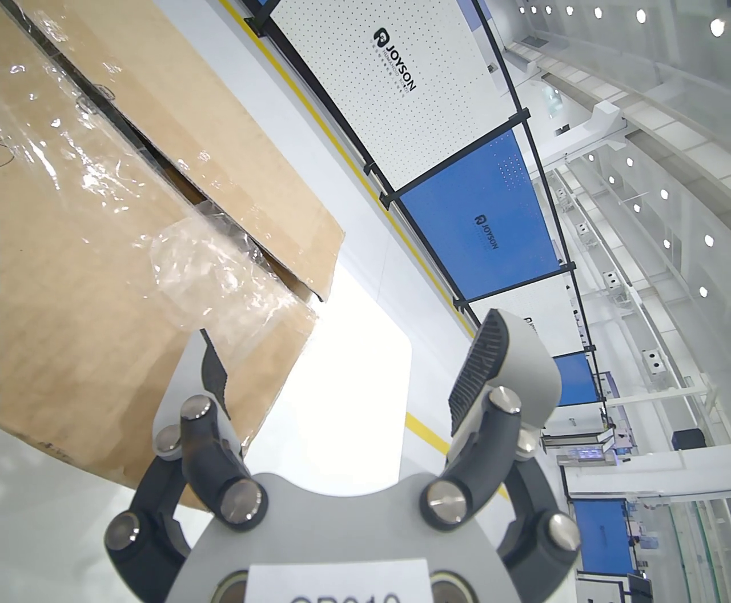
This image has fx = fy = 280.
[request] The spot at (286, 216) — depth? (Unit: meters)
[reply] Maybe 0.209 m.
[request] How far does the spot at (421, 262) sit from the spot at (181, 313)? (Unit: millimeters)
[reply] My estimate is 2643 mm.
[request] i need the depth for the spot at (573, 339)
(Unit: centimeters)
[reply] Estimated at 321.7 cm.
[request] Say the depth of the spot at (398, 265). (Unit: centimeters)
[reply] That's 229.4 cm.
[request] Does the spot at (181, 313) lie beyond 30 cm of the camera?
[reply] No.
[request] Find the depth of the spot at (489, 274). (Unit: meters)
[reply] The camera is 2.795 m from the spot at (489, 274).
